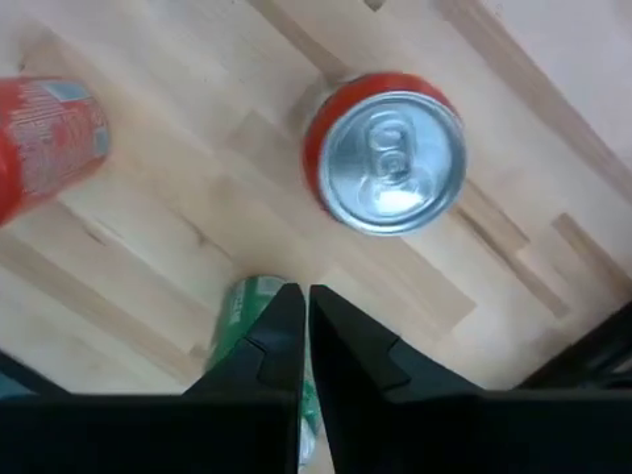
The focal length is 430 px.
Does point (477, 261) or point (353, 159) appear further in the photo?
point (477, 261)

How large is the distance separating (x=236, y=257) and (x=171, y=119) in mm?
103

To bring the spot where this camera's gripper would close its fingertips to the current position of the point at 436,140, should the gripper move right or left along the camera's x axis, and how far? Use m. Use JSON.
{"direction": "right", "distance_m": 0.043}

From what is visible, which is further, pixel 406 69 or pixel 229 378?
pixel 406 69

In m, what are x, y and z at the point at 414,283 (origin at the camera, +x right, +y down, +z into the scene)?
(0.070, 0.034, 0.317)

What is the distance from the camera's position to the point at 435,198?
164mm

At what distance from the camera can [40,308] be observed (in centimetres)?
30.7

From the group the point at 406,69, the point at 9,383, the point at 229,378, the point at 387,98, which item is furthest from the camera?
the point at 9,383

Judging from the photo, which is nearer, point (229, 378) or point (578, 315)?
point (229, 378)

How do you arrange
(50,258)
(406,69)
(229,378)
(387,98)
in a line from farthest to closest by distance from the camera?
(50,258) → (406,69) → (387,98) → (229,378)

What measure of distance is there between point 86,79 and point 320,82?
145 millimetres

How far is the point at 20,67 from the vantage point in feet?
0.800

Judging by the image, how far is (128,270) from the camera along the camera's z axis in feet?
0.981

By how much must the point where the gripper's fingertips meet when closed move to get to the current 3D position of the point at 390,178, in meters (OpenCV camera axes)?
(0.027, -0.039, 0.050)

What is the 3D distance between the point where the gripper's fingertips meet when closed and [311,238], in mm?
190

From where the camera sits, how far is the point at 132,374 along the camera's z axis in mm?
334

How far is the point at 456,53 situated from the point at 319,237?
142 millimetres

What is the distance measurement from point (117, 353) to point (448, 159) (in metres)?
0.290

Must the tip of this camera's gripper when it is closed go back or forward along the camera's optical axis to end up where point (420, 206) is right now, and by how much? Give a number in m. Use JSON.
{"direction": "forward", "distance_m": 0.055}

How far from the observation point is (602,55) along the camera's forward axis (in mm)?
267

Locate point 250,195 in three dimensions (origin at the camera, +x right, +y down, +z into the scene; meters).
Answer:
(-0.044, -0.028, 0.285)

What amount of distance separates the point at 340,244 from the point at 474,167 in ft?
0.329

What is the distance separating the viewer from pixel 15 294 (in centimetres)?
30.1

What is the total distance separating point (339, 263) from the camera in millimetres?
308

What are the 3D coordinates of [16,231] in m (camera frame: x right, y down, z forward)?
(-0.212, -0.004, 0.282)

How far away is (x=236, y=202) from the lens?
0.286m

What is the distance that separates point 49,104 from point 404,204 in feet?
0.578
